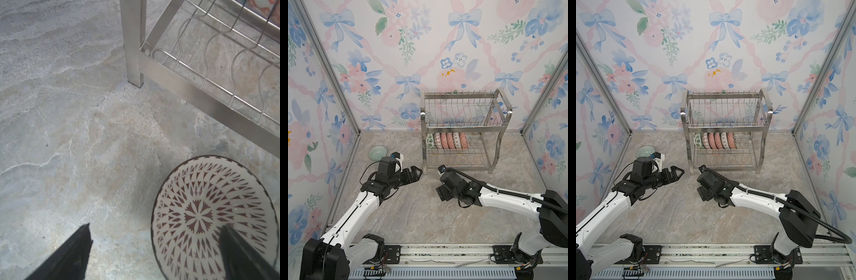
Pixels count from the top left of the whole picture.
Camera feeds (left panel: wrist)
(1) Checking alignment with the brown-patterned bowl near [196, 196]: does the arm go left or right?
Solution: right
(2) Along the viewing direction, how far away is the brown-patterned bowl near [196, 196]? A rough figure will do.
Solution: around 188 millimetres
